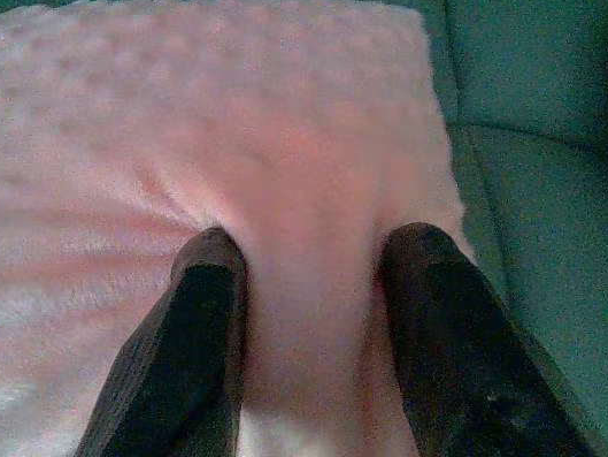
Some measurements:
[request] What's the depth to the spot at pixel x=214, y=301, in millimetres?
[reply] Looks like 67 mm.
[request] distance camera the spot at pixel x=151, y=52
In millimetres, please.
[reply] Maybe 137 mm.
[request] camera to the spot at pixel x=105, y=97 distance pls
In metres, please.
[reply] Approximately 0.121 m.
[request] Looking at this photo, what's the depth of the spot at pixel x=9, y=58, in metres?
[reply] 0.142 m.
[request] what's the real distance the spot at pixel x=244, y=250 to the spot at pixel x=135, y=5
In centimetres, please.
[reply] Somewhere around 12.3 cm.
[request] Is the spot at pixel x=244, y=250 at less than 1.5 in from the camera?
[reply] No.
